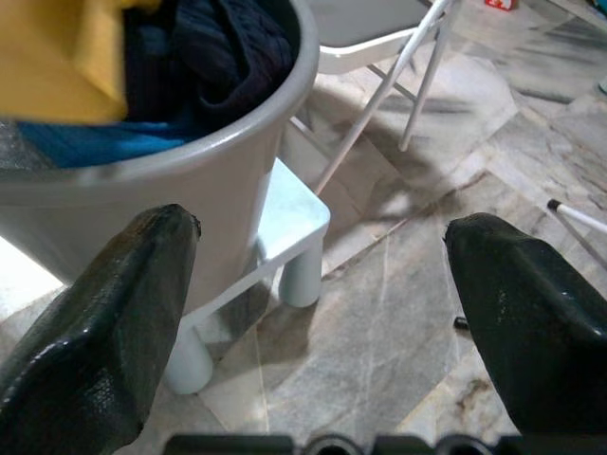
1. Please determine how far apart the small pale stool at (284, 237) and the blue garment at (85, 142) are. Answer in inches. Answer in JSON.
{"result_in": 14.5}
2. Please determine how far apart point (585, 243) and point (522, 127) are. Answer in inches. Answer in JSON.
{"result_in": 17.2}
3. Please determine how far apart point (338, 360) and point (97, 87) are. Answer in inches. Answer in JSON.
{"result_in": 27.3}
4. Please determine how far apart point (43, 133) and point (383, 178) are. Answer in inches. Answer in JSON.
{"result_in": 36.0}
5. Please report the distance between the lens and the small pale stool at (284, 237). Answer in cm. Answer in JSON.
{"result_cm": 55.4}
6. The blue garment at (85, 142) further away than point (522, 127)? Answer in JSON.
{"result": false}
